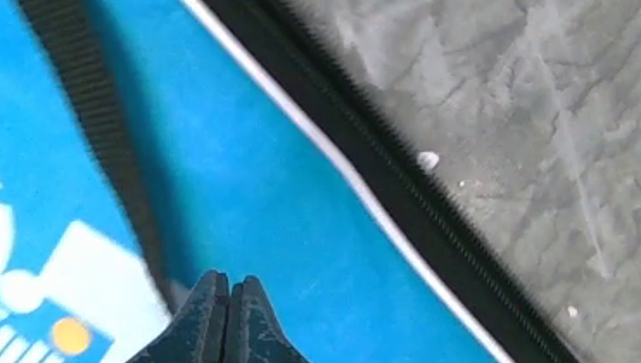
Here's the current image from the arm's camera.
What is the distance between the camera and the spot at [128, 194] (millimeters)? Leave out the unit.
192
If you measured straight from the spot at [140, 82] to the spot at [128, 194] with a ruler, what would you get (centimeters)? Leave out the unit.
3.0
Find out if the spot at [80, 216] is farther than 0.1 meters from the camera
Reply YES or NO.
YES
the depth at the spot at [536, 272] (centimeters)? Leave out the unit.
21.0
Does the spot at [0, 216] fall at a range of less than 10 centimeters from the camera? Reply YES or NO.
NO
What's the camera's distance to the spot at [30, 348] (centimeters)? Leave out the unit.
20.9
